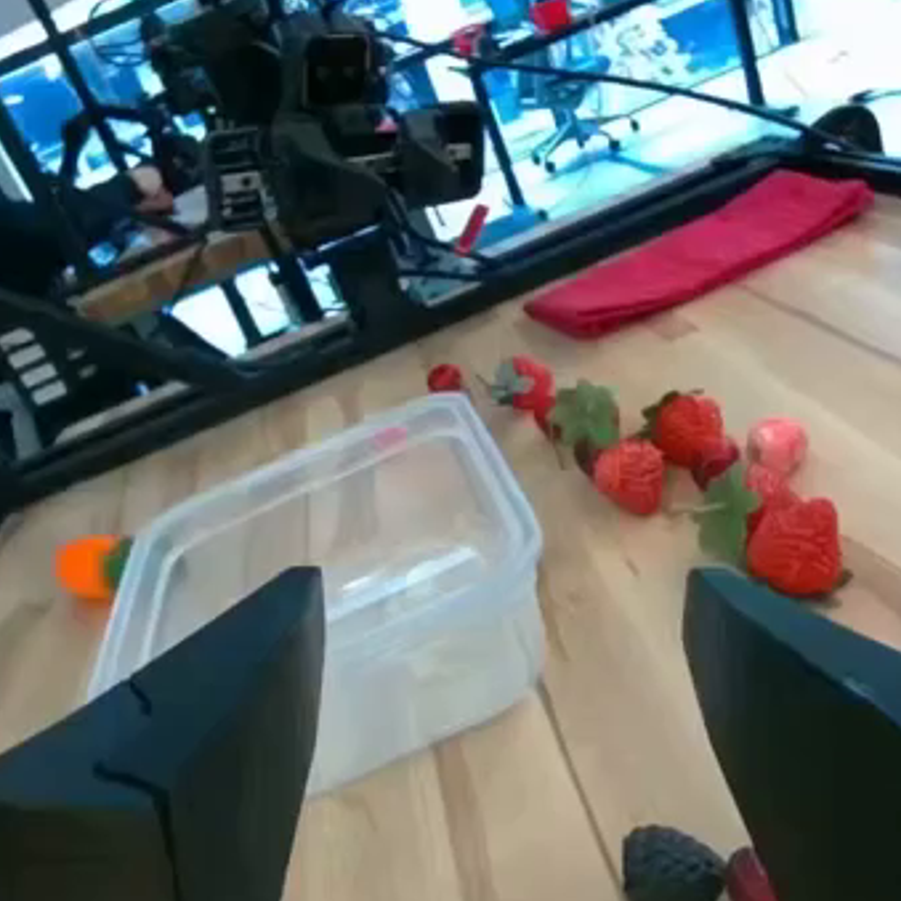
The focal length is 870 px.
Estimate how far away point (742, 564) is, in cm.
32.6
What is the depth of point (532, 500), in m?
0.437
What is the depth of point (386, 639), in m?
0.282
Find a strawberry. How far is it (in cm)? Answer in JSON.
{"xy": [796, 556], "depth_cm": 30.1}
